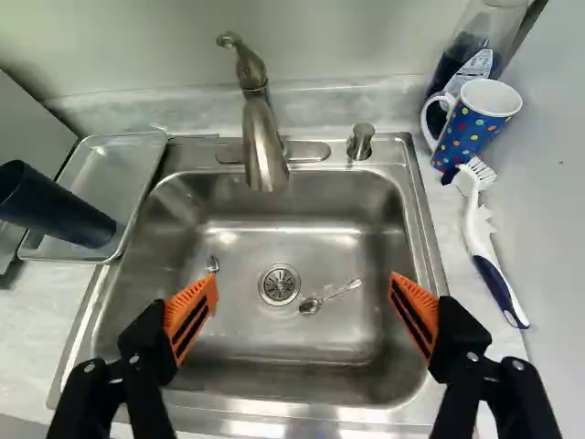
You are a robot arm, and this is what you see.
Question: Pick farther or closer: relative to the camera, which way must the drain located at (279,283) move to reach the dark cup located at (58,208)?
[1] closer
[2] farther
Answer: [1]

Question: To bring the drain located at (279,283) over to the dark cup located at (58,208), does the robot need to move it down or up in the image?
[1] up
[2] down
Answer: [1]

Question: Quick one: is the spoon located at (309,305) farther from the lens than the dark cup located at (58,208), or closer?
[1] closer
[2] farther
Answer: [2]

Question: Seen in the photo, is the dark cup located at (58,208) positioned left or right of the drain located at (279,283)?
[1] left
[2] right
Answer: [1]

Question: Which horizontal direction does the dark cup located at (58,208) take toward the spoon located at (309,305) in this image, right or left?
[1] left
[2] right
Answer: [2]

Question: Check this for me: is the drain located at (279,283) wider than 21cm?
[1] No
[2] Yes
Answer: [1]

